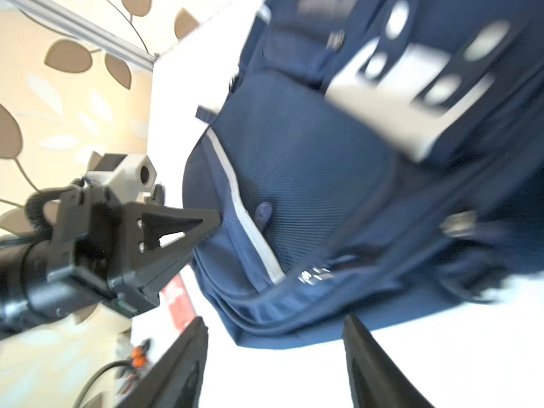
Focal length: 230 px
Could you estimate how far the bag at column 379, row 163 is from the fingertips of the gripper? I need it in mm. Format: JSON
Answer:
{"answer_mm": 118}
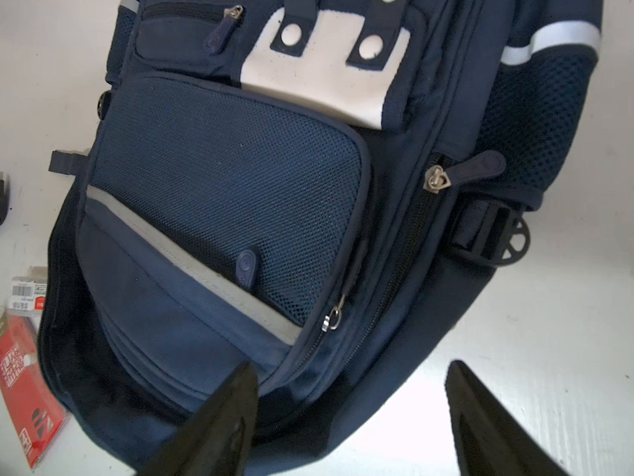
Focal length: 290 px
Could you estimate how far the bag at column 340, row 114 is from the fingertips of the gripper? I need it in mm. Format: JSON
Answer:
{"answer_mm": 121}
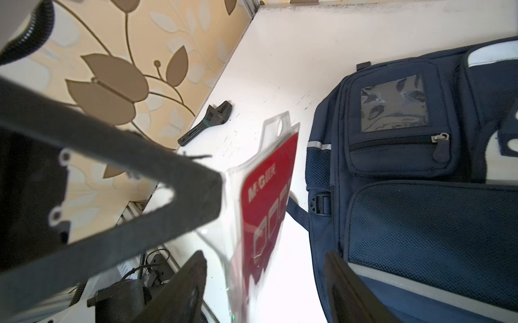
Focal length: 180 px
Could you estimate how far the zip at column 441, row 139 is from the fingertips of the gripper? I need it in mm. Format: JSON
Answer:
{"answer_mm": 250}
